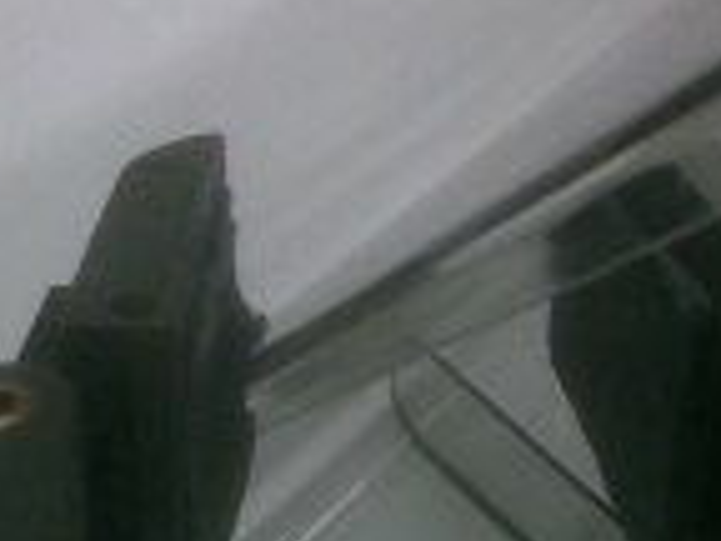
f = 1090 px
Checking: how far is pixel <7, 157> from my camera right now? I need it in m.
0.219
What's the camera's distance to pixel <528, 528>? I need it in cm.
20.1
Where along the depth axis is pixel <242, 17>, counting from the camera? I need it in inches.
10.2
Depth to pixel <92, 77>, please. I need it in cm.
23.7
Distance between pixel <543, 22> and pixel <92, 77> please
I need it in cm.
12.0
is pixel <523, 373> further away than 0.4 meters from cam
no
